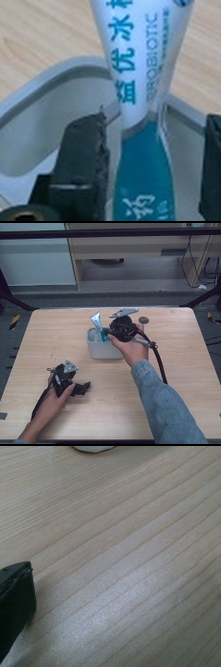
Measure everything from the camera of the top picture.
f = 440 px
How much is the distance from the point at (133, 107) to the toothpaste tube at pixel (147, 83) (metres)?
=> 0.009 meters.
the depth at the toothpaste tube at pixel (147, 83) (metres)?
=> 0.133 meters.
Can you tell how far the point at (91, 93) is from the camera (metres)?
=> 0.206 meters.
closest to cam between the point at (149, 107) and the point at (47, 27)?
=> The point at (149, 107).
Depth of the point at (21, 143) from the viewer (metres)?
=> 0.195 meters.
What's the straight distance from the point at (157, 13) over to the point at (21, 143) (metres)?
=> 0.092 meters.
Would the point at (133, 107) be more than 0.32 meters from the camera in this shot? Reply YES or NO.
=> NO.
